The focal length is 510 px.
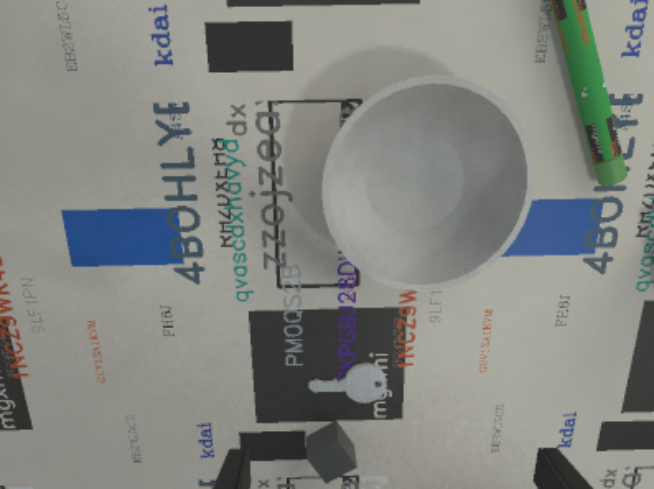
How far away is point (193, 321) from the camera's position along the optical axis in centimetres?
25.9

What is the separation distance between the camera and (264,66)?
232 mm

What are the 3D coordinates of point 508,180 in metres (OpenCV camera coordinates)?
(0.078, -0.027, 0.228)

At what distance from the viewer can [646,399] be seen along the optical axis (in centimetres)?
28.0

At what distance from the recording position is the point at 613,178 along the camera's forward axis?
238 mm

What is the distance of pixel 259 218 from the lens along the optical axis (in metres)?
0.25

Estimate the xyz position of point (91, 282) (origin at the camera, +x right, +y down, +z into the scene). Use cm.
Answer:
(-11.7, 1.9, 25.2)

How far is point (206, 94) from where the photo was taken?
0.767 feet

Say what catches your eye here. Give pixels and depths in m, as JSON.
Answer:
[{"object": "block", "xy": [330, 451], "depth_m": 0.258}, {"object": "key", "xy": [356, 384], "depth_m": 0.267}, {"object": "marker", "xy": [579, 45], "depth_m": 0.224}, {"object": "bowl", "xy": [429, 183], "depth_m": 0.243}]

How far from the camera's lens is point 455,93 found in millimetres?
215

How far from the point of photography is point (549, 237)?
0.26 m
